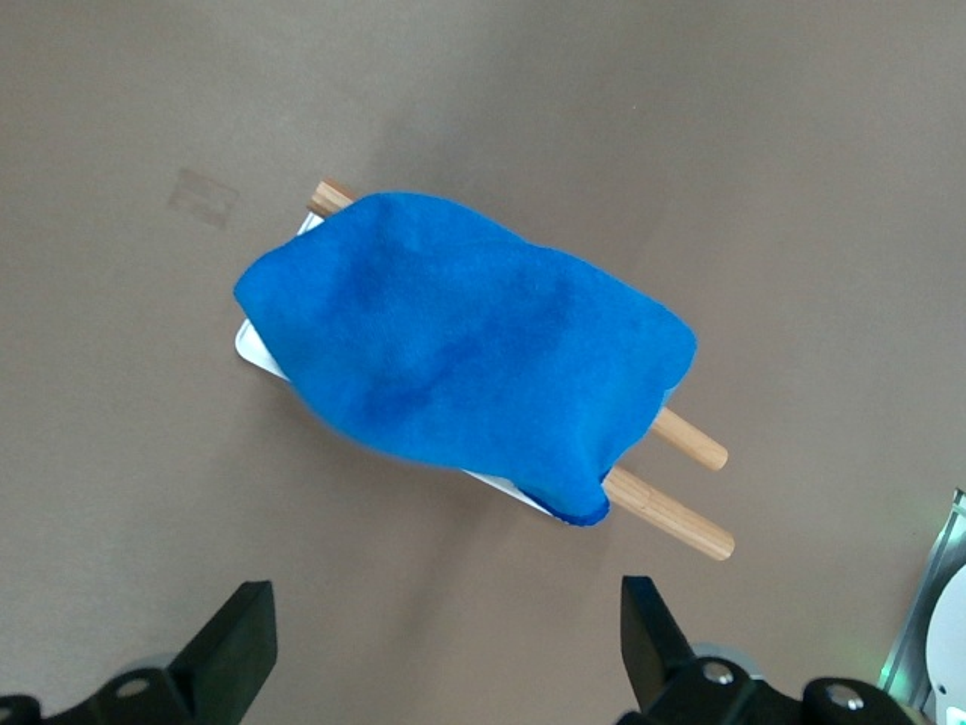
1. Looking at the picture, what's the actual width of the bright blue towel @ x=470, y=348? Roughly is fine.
About 9 centimeters
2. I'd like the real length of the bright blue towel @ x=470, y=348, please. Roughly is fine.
About 15 centimeters
